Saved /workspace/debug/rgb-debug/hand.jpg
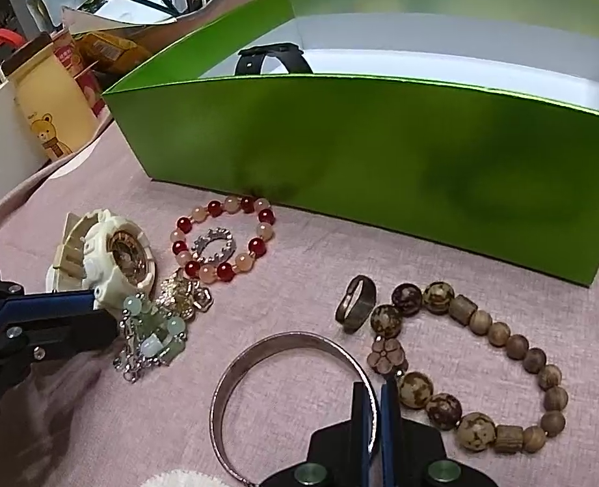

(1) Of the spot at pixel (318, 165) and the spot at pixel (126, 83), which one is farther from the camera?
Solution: spot at pixel (126, 83)
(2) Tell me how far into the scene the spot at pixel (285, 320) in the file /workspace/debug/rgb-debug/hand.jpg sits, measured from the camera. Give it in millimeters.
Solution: 157
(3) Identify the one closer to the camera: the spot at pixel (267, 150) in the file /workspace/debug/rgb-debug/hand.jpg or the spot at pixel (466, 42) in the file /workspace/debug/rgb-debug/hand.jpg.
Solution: spot at pixel (267, 150) in the file /workspace/debug/rgb-debug/hand.jpg
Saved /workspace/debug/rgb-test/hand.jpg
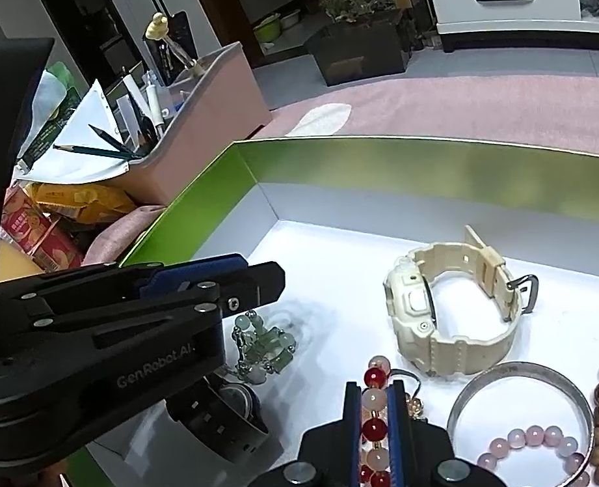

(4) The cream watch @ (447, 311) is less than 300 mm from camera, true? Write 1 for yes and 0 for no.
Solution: 1
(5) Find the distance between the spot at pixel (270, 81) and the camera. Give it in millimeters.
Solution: 2105
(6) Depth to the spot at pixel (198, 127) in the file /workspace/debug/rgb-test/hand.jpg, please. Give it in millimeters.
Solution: 388
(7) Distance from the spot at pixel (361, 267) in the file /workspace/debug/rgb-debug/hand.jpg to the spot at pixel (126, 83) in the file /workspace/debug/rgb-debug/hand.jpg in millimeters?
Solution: 196
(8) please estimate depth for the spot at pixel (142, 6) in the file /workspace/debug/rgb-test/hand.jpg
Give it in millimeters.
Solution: 2336
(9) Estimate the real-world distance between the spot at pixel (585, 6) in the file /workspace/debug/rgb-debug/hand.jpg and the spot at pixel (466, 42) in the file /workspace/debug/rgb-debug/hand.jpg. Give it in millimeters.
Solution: 100
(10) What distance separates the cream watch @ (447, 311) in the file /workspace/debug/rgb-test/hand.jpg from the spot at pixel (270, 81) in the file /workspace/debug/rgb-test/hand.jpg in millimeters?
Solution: 2148
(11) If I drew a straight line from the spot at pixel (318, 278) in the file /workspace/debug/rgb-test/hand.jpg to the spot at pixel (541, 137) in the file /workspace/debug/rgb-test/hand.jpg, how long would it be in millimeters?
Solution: 194
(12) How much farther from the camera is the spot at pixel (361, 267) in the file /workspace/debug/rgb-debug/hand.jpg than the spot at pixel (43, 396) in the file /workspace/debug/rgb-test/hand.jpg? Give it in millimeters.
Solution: 93
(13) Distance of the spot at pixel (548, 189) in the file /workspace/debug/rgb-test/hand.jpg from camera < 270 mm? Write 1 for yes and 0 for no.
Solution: 1
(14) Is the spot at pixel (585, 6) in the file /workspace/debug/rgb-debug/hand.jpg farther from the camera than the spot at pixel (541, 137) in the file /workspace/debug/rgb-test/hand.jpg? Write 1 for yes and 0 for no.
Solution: 0
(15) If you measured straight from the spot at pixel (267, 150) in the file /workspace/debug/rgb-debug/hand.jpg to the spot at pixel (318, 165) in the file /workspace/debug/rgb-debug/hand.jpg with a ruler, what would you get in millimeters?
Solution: 27
